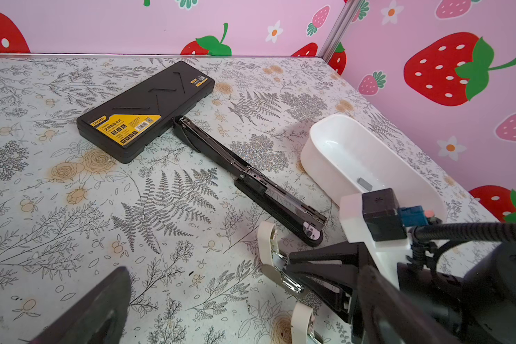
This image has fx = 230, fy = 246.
Length of the black case (longest side)? Tell me briefly.
I'd say 243 millimetres.
What is the depth value of the black case? Tell me briefly.
I'd estimate 420 millimetres.
What depth does the camera see the yellow label near <122, 128> at? Tell me briefly.
Close to 340 millimetres.
